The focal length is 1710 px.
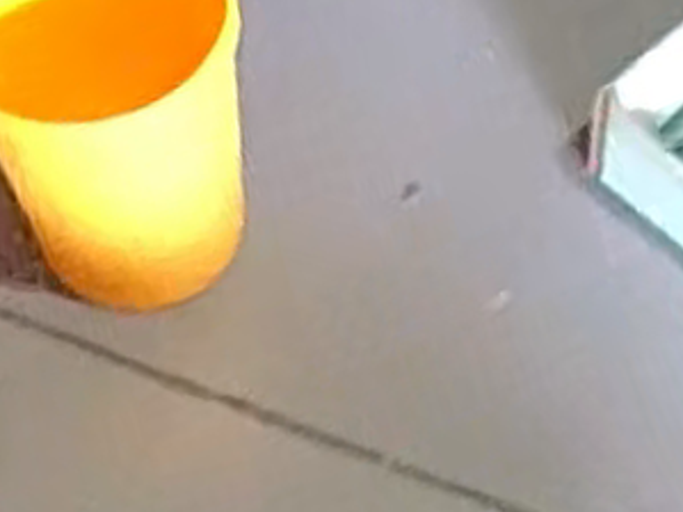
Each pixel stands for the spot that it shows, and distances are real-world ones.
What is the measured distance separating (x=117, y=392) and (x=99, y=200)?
7.3 cm

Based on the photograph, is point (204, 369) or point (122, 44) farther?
point (204, 369)

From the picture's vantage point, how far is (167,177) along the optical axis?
55.7 centimetres

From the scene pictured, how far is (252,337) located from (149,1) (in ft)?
0.419

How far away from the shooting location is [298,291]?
0.611 meters

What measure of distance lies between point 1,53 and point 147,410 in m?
0.133

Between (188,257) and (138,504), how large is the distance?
85 mm

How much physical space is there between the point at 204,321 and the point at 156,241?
43 mm

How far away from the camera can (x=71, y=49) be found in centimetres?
53.8

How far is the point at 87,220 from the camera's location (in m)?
0.565

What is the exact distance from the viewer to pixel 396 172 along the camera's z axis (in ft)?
2.065

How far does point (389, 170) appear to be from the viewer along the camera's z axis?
2.065 feet

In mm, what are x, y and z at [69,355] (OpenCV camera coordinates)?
(-94, 34, 599)

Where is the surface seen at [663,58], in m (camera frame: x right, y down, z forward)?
(0.113, -0.070, 0.598)

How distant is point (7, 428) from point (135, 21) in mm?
148

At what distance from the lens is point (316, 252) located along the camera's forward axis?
61.8 centimetres

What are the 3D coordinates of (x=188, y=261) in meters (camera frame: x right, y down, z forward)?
(-0.052, 0.002, 0.589)

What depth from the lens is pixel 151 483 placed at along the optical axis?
1.891 ft

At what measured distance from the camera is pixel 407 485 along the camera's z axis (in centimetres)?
57.1
